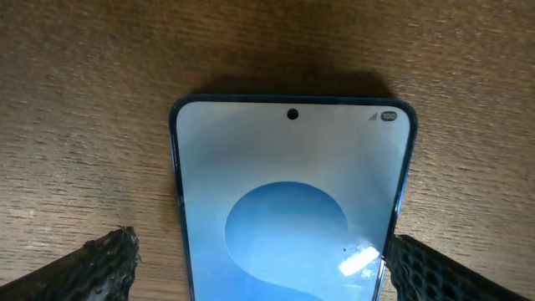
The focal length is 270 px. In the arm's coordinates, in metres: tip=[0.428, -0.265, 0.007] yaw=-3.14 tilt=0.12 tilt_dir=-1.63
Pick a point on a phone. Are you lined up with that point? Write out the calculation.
Phone: pixel (290, 162)
Where the gripper would land: (265, 239)
Gap right in the picture ≈ 0.008 m
Gap up in the picture ≈ 0.031 m
Picture right, in the arm's axes = (cos(yaw), sin(yaw)) = (cos(-3.14), sin(-3.14)) = (-1.000, -0.002)
Picture up, in the arm's axes = (-sin(yaw), cos(yaw)) = (0.002, -1.000)
Move = gap right × picture right + gap up × picture up = 0.008 × (-1.000, -0.002) + 0.031 × (0.002, -1.000) = (-0.008, -0.031) m
Goal = tip + move = (0.428, -0.265) + (-0.008, -0.031) = (0.420, -0.296) m
Distance to move = √((-0.008)² + (-0.031)²) = 0.032 m
Lined up (within 0.02 m)? 0.032 ≥ 0.02, so no
